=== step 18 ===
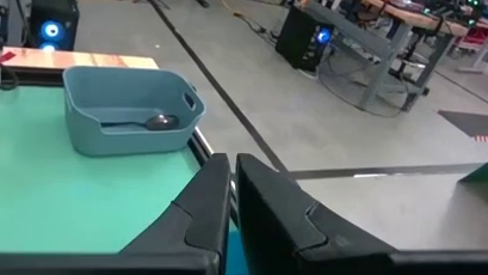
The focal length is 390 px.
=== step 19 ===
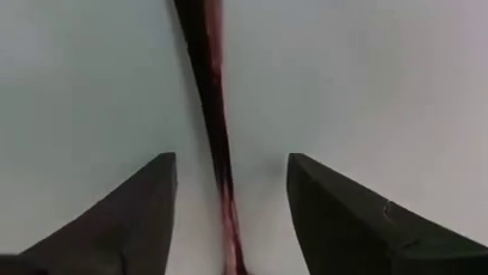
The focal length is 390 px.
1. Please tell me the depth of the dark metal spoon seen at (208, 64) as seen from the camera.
Roughly 0.3 ft.
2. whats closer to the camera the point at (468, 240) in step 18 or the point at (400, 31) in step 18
Closer: the point at (468, 240) in step 18
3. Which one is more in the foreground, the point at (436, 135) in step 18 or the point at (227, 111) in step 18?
The point at (227, 111) in step 18 is closest.
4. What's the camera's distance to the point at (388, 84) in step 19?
Around 0.4 ft.
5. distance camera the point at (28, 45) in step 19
That's 0.3 ft.
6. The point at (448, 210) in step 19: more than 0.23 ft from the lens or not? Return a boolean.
True
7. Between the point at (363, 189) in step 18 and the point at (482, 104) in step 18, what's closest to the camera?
The point at (363, 189) in step 18 is nearer the lens.
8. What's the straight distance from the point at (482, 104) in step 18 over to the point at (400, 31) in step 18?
It comes to 6.4 ft.
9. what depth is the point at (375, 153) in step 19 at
I'd say 0.4 ft.
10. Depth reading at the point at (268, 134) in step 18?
Roughly 8.2 ft.
